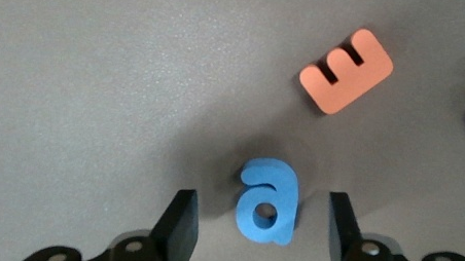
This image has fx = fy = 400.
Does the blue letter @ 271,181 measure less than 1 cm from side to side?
Nope.
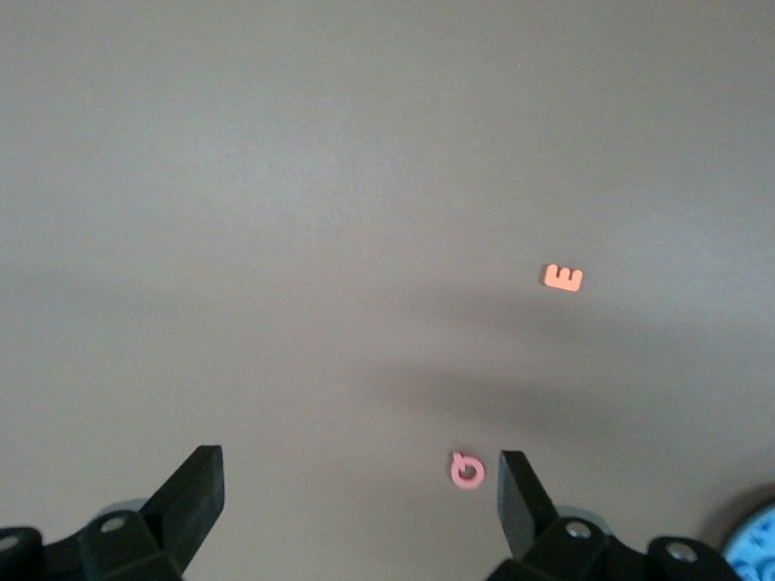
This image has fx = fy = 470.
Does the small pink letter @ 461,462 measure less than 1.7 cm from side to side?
Nope.
